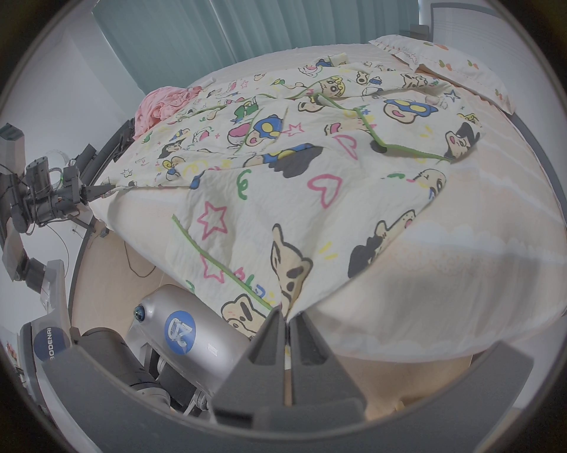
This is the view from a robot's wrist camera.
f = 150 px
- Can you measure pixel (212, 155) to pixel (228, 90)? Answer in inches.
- Measured in 3D, the distance from pixel (212, 155) to pixel (228, 90) is 12.6 inches.
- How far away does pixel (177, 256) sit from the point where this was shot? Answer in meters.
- Looking through the camera, pixel (177, 256) is about 0.099 meters away.
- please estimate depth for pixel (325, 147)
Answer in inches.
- The z-distance from the camera to pixel (325, 147) is 4.0 inches.
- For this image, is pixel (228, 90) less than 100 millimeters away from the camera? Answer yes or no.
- No
